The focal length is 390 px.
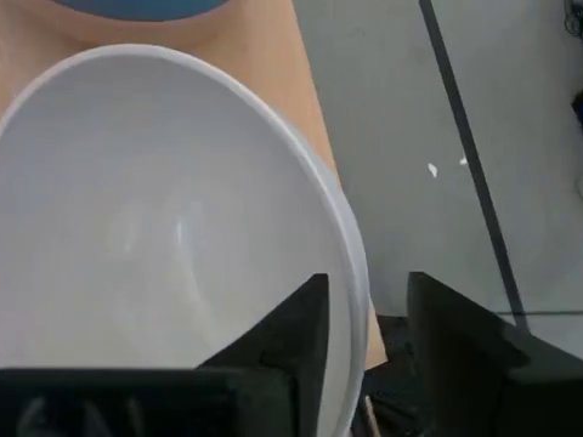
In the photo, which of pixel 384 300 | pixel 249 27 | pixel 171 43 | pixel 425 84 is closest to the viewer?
pixel 171 43

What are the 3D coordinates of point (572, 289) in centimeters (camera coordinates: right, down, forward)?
(127.7, 32.3, 166.1)

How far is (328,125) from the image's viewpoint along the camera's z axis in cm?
145.2

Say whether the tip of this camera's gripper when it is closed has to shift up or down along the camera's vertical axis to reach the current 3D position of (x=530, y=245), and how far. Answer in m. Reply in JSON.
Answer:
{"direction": "down", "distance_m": 0.100}

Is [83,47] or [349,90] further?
[349,90]

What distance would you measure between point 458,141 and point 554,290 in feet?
2.596

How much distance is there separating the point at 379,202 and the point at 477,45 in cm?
95.7

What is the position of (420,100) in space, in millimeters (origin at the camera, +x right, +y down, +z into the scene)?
(541, -495, 1598)

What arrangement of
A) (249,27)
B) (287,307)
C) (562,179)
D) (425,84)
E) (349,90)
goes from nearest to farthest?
(287,307) < (249,27) < (349,90) < (425,84) < (562,179)

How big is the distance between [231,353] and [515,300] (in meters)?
1.799

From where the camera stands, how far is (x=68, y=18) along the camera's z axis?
22.2 centimetres

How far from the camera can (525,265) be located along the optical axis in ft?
5.250

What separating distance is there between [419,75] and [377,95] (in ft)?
0.796

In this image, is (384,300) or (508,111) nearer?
(384,300)

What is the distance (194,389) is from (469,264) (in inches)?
65.35

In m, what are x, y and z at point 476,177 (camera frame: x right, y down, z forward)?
(0.794, -0.175, 1.616)

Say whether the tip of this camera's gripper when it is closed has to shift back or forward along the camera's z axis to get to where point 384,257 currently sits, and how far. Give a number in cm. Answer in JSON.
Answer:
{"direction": "forward", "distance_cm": 131.0}

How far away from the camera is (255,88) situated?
291 millimetres

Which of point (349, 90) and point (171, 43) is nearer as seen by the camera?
point (171, 43)

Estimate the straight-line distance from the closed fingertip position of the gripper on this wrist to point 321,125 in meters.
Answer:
0.215

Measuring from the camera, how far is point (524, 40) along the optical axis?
1.845 meters

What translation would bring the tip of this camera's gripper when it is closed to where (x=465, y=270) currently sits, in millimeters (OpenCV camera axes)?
(676, 187, 1401)

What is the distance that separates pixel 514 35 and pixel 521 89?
11.14 inches

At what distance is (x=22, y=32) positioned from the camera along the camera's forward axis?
25.0 cm

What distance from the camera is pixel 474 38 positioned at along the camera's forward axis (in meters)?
1.748

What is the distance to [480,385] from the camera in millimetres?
62

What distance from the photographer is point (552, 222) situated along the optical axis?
5.546 ft
